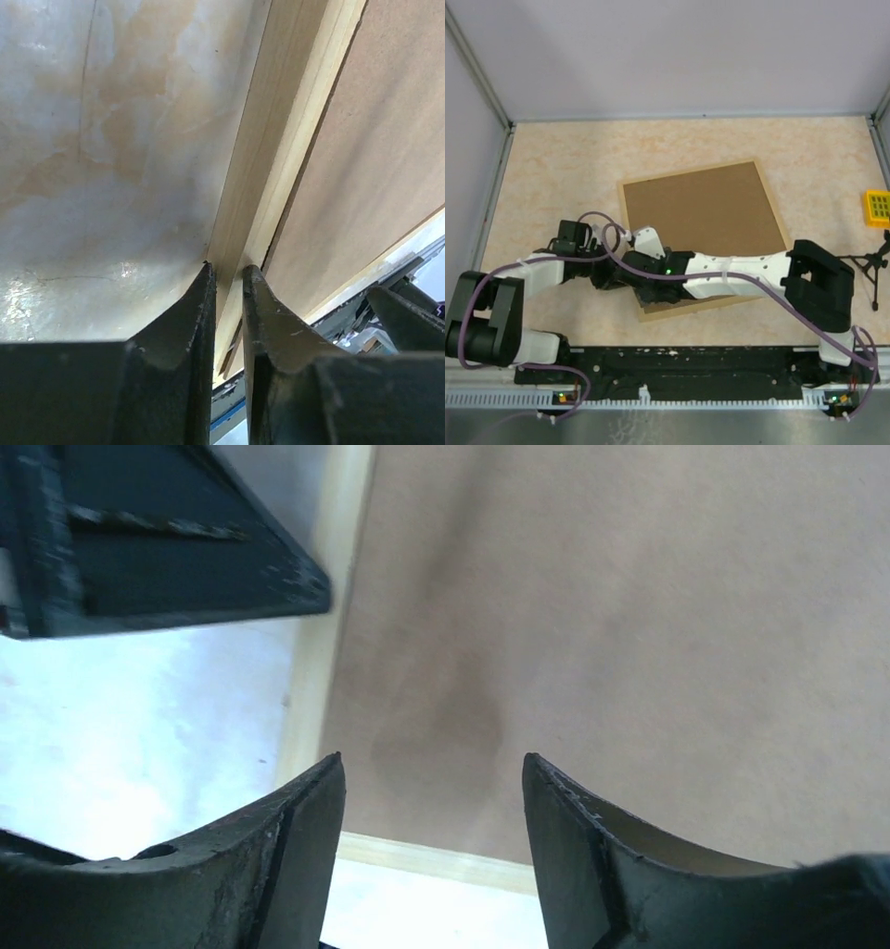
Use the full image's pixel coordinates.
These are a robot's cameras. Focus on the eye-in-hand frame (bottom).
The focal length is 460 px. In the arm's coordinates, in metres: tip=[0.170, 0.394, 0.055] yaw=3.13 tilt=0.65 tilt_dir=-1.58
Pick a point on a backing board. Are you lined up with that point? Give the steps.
Backing board: pixel (629, 601)
Spot straight below the gripper: (435, 730)
Error right in the picture ≈ 0.073 m
Error up in the picture ≈ 0.052 m
Picture right, in the arm's axes = (cos(yaw), sin(yaw)) = (cos(3.13), sin(3.13)) = (-1.000, 0.012)
Picture up, in the arm's axes = (-sin(yaw), cos(yaw)) = (-0.012, -1.000)
Move = error right · picture right + error up · picture up = 0.073 · (-1.000, 0.012) + 0.052 · (-0.012, -1.000) = (-0.074, -0.051) m
Goal = tip + move = (0.170, 0.394) + (-0.074, -0.051) = (0.096, 0.343) m
Distance to move = √((-0.074)² + (-0.051)²) = 0.090 m
Lined up (within 0.02 m)? 0.090 ≥ 0.02, so no
